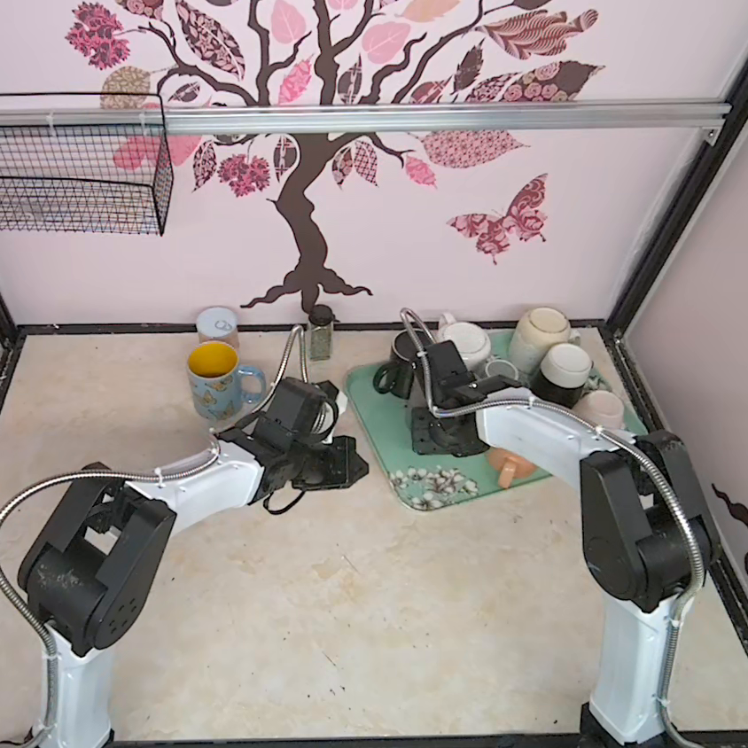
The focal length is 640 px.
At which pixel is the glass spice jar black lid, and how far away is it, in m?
(321, 317), 1.129 m
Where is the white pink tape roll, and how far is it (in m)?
(215, 323), 1.159 m
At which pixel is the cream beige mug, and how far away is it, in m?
(539, 328), 1.106 m
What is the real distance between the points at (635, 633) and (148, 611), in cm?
60.3
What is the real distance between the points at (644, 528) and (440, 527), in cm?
45.1
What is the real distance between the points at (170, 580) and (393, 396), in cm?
48.0
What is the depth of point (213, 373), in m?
1.023
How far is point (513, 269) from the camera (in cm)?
120.1
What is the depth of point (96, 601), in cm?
50.3
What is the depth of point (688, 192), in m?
1.032
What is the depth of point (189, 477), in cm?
60.0
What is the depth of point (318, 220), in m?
1.118
